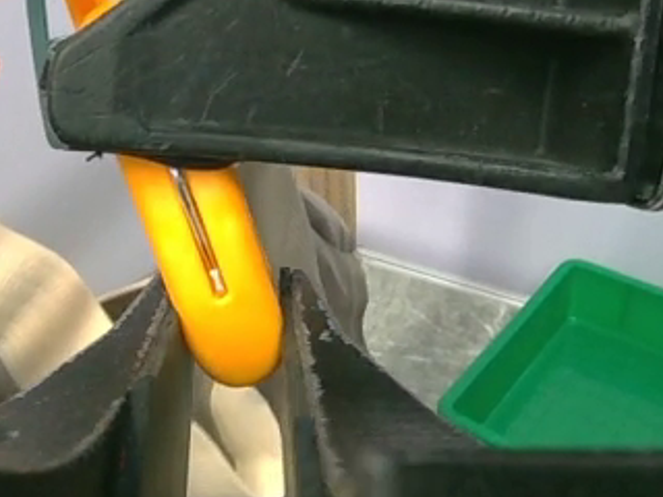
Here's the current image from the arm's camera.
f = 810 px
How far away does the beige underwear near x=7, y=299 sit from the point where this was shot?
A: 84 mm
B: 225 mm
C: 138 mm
B
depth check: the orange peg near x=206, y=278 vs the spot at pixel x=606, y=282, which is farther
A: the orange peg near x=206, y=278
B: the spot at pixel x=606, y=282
B
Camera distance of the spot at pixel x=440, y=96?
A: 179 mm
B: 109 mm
B
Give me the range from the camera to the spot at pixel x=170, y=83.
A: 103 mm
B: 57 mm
A
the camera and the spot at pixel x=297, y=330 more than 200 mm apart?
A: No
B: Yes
A
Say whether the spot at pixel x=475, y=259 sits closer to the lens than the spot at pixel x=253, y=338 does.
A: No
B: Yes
A
